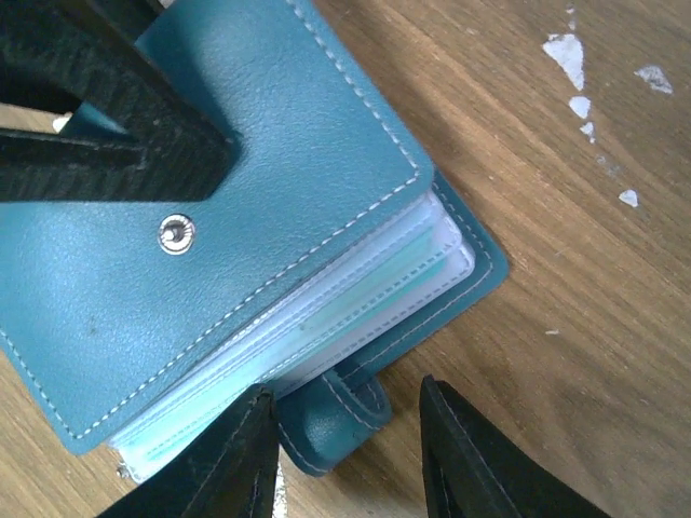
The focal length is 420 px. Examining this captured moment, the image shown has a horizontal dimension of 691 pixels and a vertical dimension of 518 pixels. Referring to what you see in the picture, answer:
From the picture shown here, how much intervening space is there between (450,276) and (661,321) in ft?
0.165

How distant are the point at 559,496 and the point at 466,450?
0.053ft

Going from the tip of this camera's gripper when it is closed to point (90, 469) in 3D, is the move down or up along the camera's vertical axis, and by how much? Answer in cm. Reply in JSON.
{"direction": "down", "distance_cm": 2.6}

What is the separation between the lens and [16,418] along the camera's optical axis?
0.121 metres

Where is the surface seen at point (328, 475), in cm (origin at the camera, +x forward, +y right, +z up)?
(10.5, -0.5, -5.4)

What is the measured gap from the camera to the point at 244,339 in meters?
0.088

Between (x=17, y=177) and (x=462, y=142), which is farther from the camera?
(x=462, y=142)

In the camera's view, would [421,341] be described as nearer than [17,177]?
No

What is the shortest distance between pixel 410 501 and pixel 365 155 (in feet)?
0.269

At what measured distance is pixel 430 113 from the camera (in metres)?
0.101

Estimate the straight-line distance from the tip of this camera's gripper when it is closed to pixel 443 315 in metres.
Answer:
0.030

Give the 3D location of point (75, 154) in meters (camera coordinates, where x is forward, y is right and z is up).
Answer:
(0.074, -0.048, 0.019)

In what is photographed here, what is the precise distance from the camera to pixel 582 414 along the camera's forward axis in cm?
9.5

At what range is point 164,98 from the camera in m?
0.071

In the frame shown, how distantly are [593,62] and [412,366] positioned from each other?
0.267 feet

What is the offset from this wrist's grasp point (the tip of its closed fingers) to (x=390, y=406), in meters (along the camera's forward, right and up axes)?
(0.005, 0.010, -0.002)

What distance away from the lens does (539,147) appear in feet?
0.317

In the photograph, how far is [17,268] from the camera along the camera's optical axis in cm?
9.4

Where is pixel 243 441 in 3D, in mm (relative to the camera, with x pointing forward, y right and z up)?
(72, -18, -31)

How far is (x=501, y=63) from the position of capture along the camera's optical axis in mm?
98

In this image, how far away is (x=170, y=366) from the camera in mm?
87

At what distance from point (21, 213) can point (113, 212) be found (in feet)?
0.078

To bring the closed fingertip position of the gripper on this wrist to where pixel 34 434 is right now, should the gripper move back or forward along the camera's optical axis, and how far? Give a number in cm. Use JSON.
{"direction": "forward", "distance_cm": 2.4}

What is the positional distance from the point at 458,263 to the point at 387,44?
58mm
